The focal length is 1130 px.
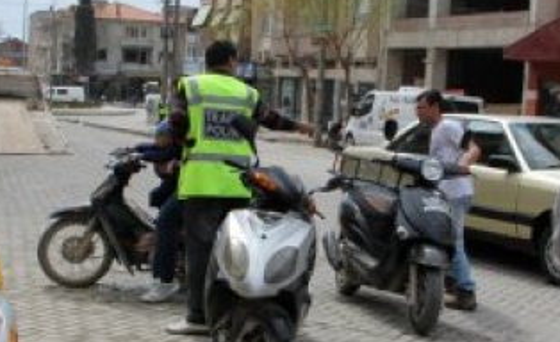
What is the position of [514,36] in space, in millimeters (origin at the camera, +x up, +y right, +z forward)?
(4208, 7349, 35910)

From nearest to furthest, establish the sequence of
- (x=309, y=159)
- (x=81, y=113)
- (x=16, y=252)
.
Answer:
(x=16, y=252) < (x=309, y=159) < (x=81, y=113)

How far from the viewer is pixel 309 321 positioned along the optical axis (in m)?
7.91

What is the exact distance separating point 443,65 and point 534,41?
9930 millimetres

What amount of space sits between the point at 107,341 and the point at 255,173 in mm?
1555

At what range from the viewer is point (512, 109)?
37141 mm

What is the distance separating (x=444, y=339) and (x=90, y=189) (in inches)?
383

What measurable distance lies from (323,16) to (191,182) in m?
36.3

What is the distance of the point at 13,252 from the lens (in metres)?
10.4

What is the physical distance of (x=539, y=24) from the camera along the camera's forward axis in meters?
34.6

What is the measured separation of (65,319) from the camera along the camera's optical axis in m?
7.61

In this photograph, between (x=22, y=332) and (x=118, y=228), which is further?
(x=118, y=228)

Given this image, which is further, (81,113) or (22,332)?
(81,113)

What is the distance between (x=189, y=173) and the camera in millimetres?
6856

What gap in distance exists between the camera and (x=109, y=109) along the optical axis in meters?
68.1

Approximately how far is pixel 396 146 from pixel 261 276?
5751mm

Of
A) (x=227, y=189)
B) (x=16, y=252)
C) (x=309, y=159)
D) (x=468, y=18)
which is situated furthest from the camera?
(x=468, y=18)

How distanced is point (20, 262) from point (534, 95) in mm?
24287

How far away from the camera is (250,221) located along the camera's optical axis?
605 centimetres

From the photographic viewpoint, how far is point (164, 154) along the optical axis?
27.0 feet

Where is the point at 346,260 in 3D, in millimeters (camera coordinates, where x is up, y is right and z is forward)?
(-682, 506, 8556)

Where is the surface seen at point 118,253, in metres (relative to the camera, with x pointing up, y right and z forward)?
(-0.63, -1.22, 8.51)
